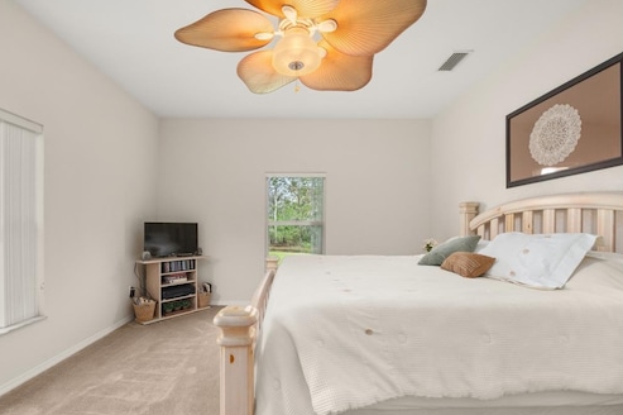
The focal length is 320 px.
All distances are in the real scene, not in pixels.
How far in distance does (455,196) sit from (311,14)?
9.70 feet

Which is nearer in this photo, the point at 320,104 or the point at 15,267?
the point at 15,267

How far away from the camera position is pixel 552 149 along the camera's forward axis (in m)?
2.36

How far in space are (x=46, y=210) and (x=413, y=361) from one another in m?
2.75

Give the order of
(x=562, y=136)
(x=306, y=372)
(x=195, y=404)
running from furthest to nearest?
(x=562, y=136), (x=195, y=404), (x=306, y=372)

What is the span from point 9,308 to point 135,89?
241 centimetres

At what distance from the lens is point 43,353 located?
7.49 feet

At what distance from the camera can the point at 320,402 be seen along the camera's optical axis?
1052 millimetres

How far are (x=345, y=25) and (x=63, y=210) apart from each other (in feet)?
8.47

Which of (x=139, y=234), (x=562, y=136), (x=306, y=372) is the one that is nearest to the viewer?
(x=306, y=372)

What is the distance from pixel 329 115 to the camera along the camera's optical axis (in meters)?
4.33

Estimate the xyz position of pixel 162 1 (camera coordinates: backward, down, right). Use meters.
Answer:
(-2.09, -1.32, -0.97)

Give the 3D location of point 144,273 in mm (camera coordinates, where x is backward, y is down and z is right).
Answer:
(-3826, 826, -2066)

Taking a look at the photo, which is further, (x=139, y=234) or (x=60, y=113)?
(x=139, y=234)

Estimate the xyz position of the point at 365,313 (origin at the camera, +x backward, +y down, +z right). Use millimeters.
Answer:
(-1199, 400, 201)

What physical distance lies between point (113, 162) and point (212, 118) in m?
1.51

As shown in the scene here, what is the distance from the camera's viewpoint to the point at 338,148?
4.47 meters

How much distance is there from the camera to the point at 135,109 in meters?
3.76

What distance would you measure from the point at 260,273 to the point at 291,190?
124 centimetres

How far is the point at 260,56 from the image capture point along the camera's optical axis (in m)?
1.79

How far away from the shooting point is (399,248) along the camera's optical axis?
4.41m

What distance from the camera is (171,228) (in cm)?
394

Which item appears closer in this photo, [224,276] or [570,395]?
[570,395]
